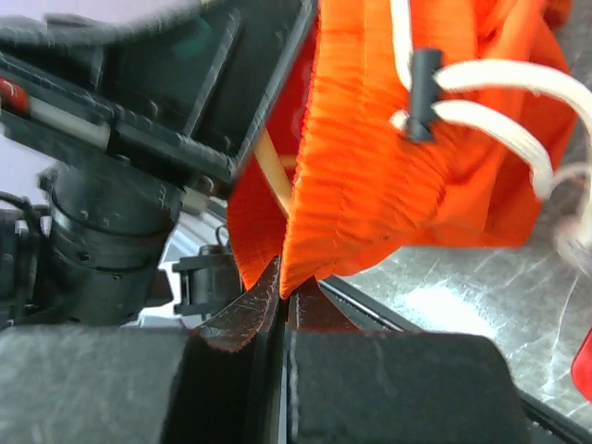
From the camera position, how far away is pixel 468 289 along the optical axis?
14.75 inches

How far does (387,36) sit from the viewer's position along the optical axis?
0.116 meters

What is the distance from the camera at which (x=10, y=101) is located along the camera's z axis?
0.125 metres

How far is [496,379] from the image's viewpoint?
31mm

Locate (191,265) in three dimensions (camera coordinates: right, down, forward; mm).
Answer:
(-127, 51, 411)

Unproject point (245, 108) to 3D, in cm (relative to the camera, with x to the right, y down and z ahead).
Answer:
(-2.2, -4.3, 13.9)

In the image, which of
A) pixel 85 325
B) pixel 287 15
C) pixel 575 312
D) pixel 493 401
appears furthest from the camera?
pixel 575 312

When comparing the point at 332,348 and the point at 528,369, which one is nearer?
the point at 332,348

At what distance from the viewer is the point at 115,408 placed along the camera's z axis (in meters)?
0.030

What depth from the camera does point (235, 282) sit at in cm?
42.4

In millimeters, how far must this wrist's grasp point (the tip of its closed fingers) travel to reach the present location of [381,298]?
307

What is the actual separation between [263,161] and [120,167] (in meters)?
0.054

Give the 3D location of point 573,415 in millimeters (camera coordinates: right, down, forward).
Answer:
(234, 170, 312)

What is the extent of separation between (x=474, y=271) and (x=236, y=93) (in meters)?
0.326

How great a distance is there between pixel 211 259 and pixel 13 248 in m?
0.263

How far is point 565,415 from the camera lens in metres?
0.316

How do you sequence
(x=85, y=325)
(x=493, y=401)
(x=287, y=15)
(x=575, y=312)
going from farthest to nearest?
(x=575, y=312)
(x=85, y=325)
(x=287, y=15)
(x=493, y=401)

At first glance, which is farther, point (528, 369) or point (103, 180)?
point (528, 369)

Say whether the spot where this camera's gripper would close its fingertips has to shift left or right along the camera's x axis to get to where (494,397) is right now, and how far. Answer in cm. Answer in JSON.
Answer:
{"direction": "right", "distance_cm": 2.1}

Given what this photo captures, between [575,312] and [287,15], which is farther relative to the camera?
[575,312]

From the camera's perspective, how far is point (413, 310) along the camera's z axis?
1.334 feet

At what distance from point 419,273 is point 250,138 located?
12.62 inches

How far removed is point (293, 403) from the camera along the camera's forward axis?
30mm

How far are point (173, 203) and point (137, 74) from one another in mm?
51

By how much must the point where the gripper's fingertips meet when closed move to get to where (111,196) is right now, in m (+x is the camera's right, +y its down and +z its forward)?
(-0.076, -0.029, 0.003)

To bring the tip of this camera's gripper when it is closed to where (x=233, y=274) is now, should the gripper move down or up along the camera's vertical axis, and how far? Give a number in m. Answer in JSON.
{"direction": "down", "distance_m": 0.044}

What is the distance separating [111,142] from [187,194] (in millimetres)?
34
